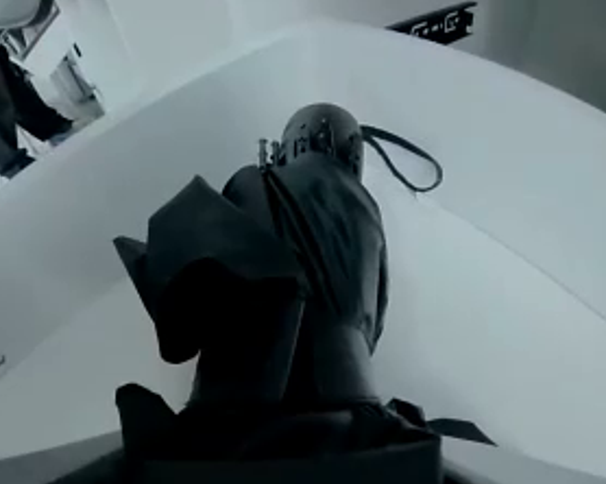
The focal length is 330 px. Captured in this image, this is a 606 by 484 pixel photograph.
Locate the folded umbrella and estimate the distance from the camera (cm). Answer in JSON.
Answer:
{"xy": [286, 273], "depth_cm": 11.0}

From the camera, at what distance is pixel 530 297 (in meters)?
0.141

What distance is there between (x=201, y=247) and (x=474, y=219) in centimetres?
13.9

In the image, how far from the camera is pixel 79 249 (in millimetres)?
135

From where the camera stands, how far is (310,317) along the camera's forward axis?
0.112 m

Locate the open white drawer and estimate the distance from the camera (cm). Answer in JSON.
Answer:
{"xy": [574, 339], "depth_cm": 12.7}

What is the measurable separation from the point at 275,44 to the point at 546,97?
127 mm

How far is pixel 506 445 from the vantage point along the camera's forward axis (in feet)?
0.343

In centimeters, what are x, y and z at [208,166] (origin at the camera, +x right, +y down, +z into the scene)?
(-4.8, -3.9, 16.5)

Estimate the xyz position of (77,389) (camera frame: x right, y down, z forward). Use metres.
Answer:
(-0.105, 0.068, 0.125)

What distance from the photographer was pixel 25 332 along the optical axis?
0.130m

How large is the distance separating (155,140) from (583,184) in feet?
0.598

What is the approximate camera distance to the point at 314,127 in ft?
0.525

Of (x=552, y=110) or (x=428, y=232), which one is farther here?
(x=428, y=232)

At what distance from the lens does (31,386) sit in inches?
4.91

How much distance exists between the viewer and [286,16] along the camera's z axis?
180 mm

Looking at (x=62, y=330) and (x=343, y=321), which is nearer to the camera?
(x=343, y=321)

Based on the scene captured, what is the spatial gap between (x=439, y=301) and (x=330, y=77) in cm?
13.8

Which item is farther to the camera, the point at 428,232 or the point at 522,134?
the point at 428,232
